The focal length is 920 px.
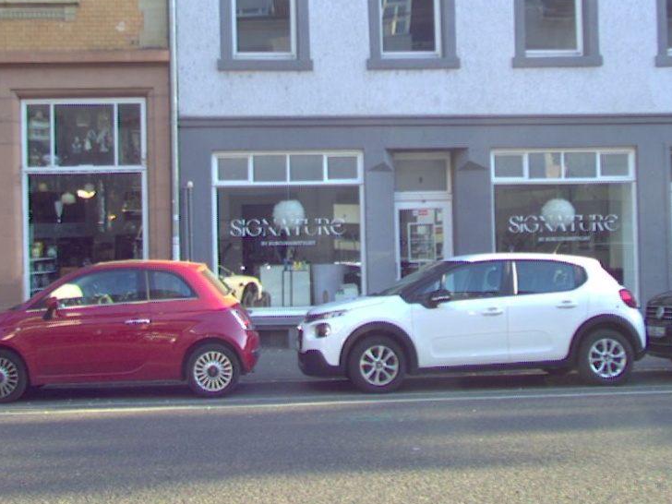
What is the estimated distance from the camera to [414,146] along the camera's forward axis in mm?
14444

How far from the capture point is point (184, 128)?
13.9m

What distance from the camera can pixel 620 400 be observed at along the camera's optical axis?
30.3 feet

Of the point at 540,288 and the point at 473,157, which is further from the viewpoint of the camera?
the point at 473,157

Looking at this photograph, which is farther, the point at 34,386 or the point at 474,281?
the point at 474,281

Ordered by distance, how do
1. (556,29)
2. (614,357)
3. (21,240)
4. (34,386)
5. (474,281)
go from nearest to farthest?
1. (34,386)
2. (614,357)
3. (474,281)
4. (21,240)
5. (556,29)

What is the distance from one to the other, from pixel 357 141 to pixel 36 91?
496 centimetres

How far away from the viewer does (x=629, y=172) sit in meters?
15.1

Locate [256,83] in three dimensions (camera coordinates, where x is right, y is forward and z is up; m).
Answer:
(-1.25, 14.13, 2.54)

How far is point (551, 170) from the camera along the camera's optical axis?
14.8 meters

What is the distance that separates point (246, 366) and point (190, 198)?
4.63 meters

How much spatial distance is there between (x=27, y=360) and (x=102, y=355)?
2.58 feet

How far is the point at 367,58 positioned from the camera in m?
14.4

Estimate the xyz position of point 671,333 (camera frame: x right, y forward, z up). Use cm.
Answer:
(382, 1081, -91)

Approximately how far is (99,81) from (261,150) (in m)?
2.67

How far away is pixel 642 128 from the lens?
49.1 ft

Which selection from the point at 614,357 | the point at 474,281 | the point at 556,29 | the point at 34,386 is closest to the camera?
the point at 34,386

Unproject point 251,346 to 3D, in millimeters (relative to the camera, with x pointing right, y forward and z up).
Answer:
(-937, 10088, -1006)

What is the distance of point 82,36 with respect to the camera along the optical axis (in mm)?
13750

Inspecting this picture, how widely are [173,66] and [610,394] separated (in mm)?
7954

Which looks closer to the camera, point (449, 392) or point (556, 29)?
point (449, 392)

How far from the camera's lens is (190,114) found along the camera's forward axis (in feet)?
45.8

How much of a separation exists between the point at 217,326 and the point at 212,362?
381mm
